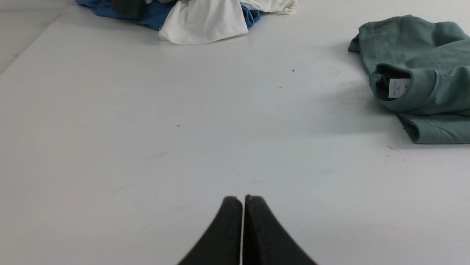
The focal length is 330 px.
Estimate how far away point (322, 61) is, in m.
0.475
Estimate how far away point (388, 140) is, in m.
0.339
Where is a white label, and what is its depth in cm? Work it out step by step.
Location: (398, 87)
Endpoints: (399, 97), (400, 78)
Size in the image = √((400 − 399)² + (97 − 78)²) = 19 px
True size ≈ 1.9 cm
Depth = focal length × true size ÷ size in the image = 330 × 1.9 ÷ 19 = 33.0 cm
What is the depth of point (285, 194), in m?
0.290
